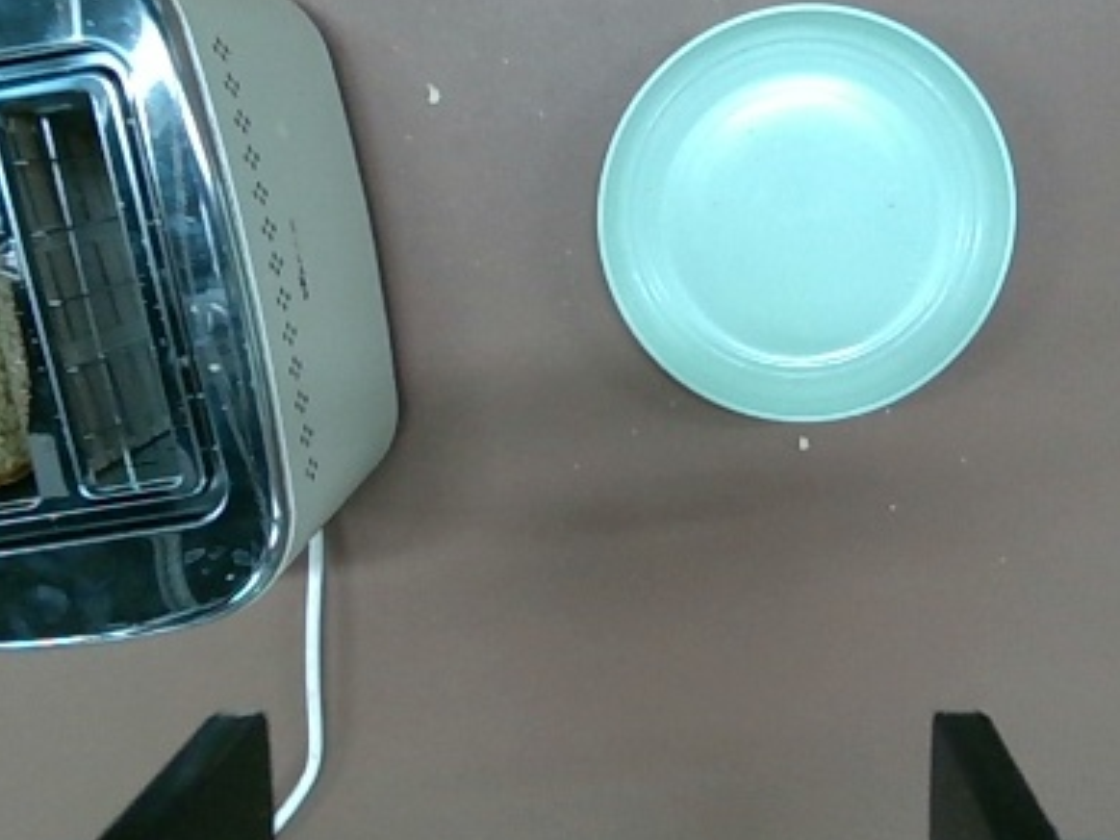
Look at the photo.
Q: Find the true width of the mint-green plate. Report lengths in centimeters.
A: About 19.7 cm.
Q: between the mint-green plate and the toaster which is further from camera
A: The farther one is the mint-green plate.
